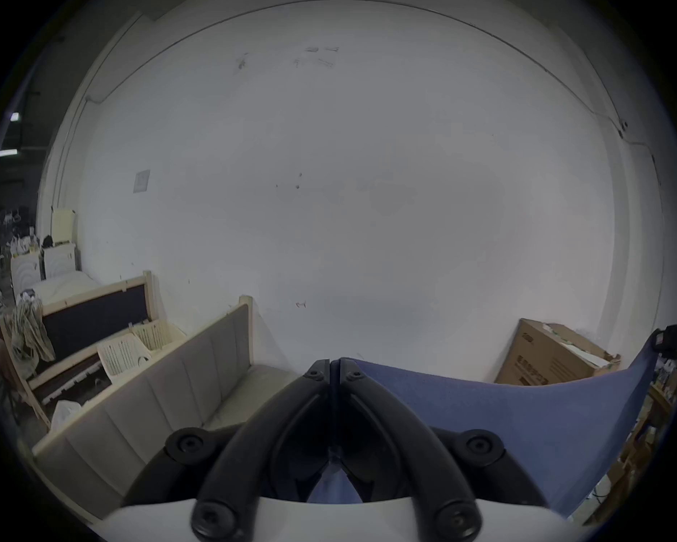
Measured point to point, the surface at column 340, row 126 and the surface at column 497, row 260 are 101.0 cm apart.
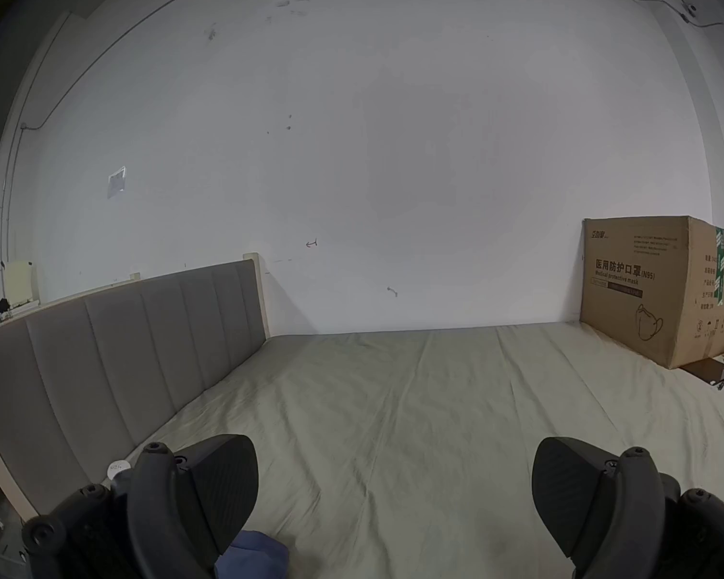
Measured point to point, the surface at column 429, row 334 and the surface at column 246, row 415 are 74.0 cm apart.
